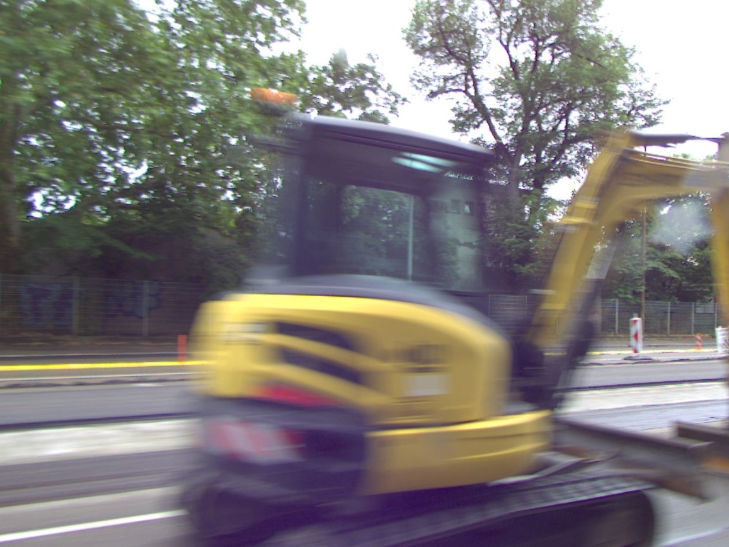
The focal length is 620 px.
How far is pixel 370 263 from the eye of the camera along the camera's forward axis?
3173 millimetres

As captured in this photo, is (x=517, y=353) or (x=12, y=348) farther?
(x=12, y=348)

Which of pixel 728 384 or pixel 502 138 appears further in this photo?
pixel 728 384

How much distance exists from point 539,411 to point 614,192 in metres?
1.68

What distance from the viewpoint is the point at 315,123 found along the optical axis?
11.2ft

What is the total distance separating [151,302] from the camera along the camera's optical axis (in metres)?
27.3

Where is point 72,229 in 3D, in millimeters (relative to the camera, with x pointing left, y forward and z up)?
(10134, 22128, 1461)

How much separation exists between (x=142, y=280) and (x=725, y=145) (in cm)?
2535

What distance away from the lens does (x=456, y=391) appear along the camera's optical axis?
2994 millimetres

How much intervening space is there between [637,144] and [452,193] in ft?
6.29

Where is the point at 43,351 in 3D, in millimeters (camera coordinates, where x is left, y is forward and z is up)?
(10034, 19805, -2355)

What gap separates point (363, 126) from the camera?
11.3 feet

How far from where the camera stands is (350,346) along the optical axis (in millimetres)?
3174

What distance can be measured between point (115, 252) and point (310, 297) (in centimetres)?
2395

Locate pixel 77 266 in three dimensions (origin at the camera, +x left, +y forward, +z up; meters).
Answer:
(11.56, 25.61, 0.26)

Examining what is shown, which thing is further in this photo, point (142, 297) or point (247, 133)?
point (142, 297)

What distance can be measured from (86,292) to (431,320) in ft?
79.8

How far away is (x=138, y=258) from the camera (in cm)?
2739

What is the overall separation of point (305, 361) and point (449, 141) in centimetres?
160

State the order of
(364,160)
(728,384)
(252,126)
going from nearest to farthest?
(252,126) < (364,160) < (728,384)

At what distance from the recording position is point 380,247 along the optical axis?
3255 mm

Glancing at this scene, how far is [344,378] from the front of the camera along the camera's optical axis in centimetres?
305

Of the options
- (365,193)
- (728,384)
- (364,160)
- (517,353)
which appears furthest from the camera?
(728,384)
